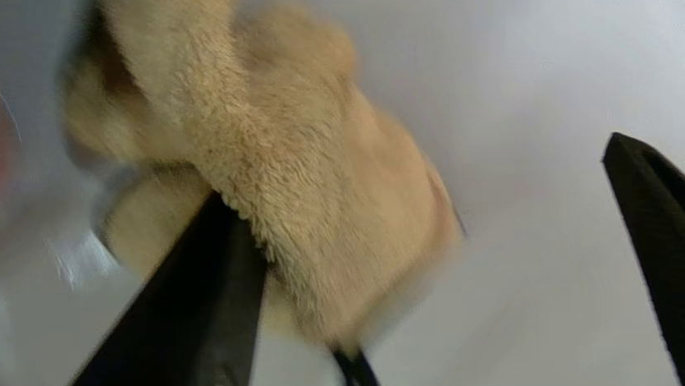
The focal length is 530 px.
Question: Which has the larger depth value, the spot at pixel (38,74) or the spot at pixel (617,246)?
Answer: The spot at pixel (617,246).

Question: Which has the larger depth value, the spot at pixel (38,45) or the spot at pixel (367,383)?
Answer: The spot at pixel (367,383).

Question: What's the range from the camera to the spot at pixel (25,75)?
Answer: 21.4 cm.

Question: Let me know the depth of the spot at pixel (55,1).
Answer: 20.9 cm.

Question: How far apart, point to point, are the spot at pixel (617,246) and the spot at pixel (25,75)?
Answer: 26.8 cm.

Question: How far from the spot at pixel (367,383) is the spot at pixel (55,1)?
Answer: 20.4 cm.

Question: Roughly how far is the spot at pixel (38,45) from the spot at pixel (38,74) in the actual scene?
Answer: 1.1 cm.

